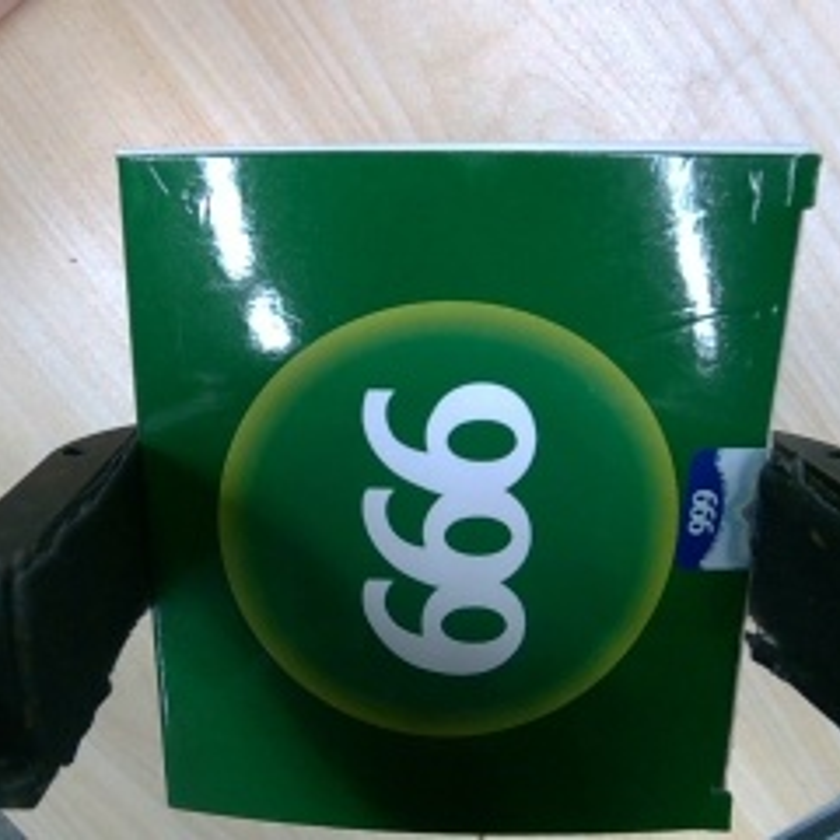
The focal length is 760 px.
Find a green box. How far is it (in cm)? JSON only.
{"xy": [460, 330], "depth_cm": 8.1}
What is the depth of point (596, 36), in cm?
18.8
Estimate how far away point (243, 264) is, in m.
0.08
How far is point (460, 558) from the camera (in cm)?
8.7
